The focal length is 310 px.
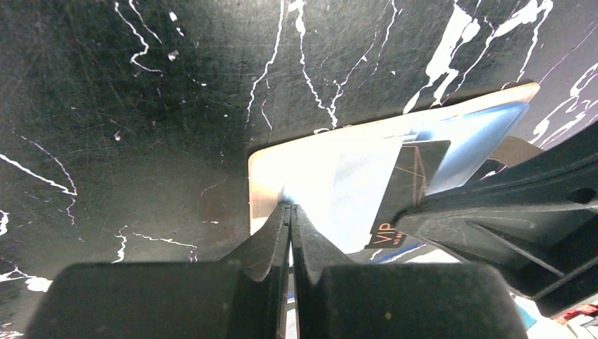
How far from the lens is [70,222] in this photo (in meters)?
0.102

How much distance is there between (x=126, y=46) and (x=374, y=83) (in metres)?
0.078

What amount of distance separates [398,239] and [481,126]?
0.081 meters

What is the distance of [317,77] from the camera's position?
3.77 inches

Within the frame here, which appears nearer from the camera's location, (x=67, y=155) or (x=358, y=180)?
(x=67, y=155)

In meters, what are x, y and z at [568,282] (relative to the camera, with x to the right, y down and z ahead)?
(0.134, 0.053, 0.147)

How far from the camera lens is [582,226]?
14.3cm

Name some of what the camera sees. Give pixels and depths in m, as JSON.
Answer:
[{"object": "dark card", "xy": [409, 185], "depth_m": 0.162}, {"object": "blue card", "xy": [479, 134], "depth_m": 0.162}]

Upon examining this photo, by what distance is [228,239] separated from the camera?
0.159 m

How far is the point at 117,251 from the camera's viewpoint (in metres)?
0.127

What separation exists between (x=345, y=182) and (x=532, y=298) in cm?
11.9

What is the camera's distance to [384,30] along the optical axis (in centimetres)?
9.2

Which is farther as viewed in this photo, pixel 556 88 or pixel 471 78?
pixel 556 88

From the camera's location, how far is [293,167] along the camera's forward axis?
12.5 cm

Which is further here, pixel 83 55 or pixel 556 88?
pixel 556 88

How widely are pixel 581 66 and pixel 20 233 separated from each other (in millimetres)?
267

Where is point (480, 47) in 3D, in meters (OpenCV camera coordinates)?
(0.073, -0.049, 0.117)

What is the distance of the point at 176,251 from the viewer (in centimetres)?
14.7
